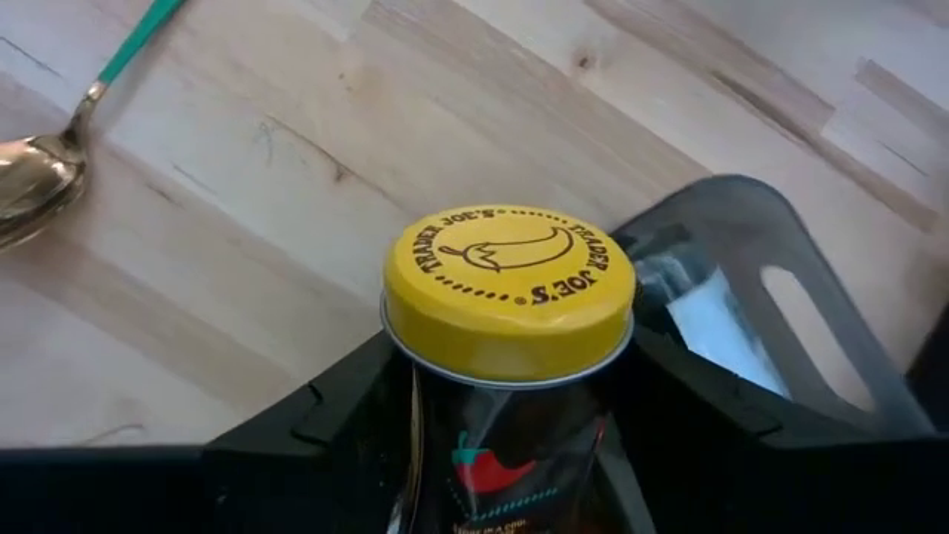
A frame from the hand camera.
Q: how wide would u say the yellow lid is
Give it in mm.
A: Close to 40 mm.
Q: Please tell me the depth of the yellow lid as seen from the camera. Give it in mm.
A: Somewhere near 80 mm.
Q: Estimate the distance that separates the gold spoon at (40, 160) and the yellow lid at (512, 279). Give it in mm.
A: Around 216 mm.
